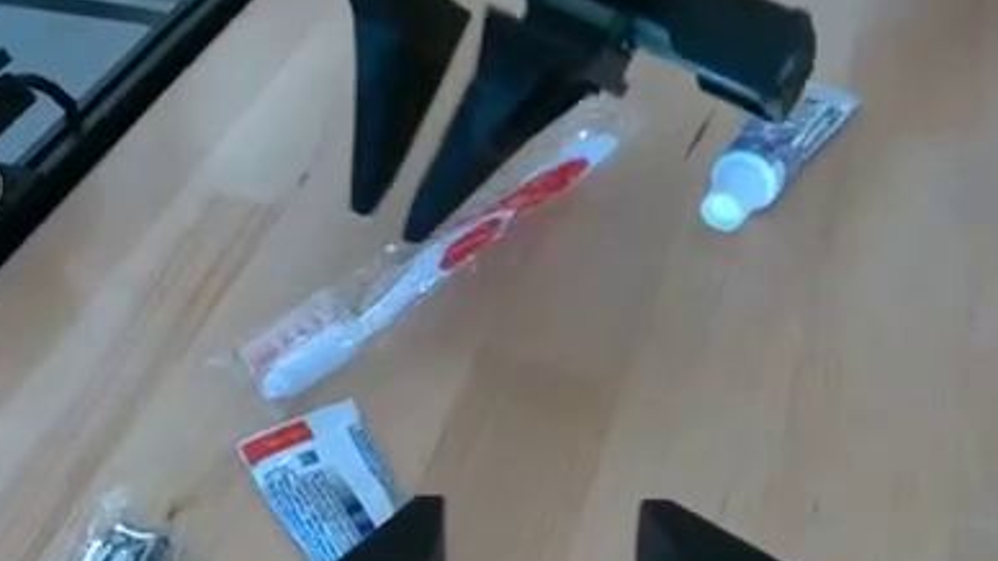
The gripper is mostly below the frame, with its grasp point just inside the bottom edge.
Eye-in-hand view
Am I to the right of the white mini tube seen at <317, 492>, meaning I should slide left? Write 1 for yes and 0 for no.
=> 1
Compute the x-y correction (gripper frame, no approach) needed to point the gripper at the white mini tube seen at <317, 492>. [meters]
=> The sideways and vertical offset from the gripper's axis to the white mini tube seen at <317, 492> is 0.053 metres left and 0.049 metres down.
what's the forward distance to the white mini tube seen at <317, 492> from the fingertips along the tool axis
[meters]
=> Ignoring sideways offset, the white mini tube seen at <317, 492> is ahead of the fingertips along the tool axis by 0.109 metres.
